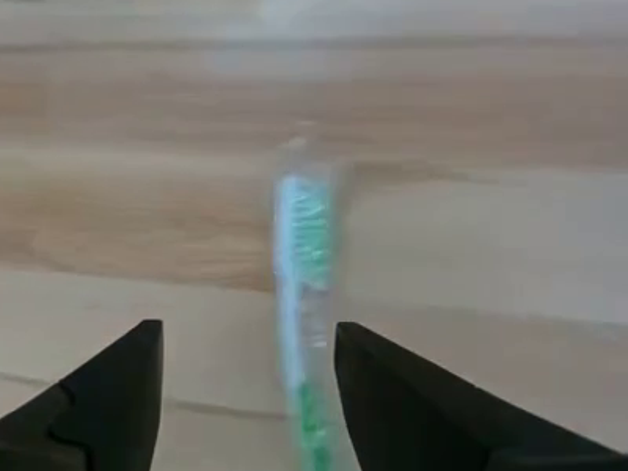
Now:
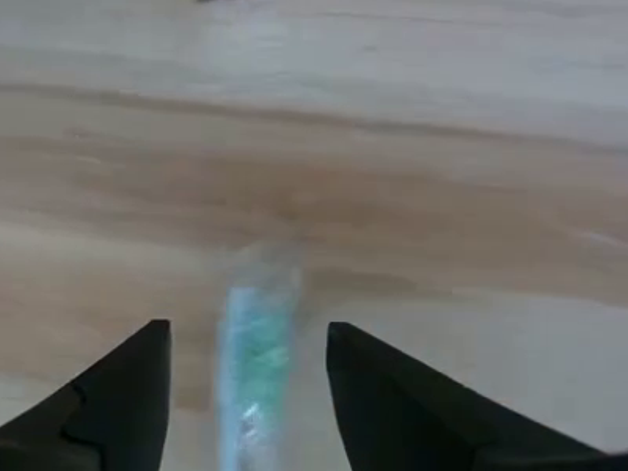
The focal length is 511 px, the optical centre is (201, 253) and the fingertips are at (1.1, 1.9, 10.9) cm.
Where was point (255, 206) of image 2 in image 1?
[305, 118]
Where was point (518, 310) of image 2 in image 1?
[529, 181]
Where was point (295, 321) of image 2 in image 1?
[340, 208]
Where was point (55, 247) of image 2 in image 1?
[144, 166]
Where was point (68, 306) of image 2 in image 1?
[155, 213]
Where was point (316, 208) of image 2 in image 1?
[352, 113]
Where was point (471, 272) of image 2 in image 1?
[487, 153]
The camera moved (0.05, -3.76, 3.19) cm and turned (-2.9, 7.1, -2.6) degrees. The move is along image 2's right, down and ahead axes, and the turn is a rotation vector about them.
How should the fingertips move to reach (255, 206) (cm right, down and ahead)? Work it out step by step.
Match in image 1: (305, 118)
Lens distortion: small
With the camera's turn undone = (305, 118) rotated by (2.9, -7.1, 2.6) degrees = (248, 96)
Shift in y = 96 - 206 = -110 px
Pixels from centre = 96 - 253 = -157 px
Depth = (focal length * move down - pixels from centre * move ahead) / shift = (511 * (-3.76) - (-157) * 3.19) / (-110) = (-1921.36 - (-500.83)) / (-110) = -1420.53 / (-110) = 12.9 cm
Right of the camera = (x - centre x) * depth / focal length = (255 - 201) * 12.9 / 511 = 1.4 cm
Down from the camera = (y - centre y) * depth / focal length = (206 - 253) * 12.9 / 511 = -1.2 cm
From the fingertips = (right, down, depth) - fingertips = (1.4, -1.2, 12.9) - (1.1, 1.9, 10.9) = (0.3, -3.1, 2.0) cm
Between the fingers? no
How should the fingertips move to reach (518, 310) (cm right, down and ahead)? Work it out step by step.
Match in image 1: (529, 181)
Lens distortion: small
With the camera's turn undone = (529, 181) rotated by (2.9, -7.1, 2.6) degrees = (451, 173)
Shift in y = 173 - 310 = -137 px
Pixels from centre = 173 - 253 = -80 px
Depth = (focal length * move down - pixels from centre * move ahead) / shift = (511 * (-3.76) - (-80) * 3.19) / (-137) = (-1921.36 - (-255.2)) / (-137) = -1666.16 / (-137) = 12.2 cm
Right of the camera = (x - centre x) * depth / focal length = (518 - 201) * 12.2 / 511 = 7.6 cm
Down from the camera = (y - centre y) * depth / focal length = (310 - 253) * 12.2 / 511 = 1.4 cm
From the fingertips = (right, down, depth) - fingertips = (7.6, 1.4, 12.2) - (1.1, 1.9, 10.9) = (6.5, -0.5, 1.3) cm
Between the fingers? no
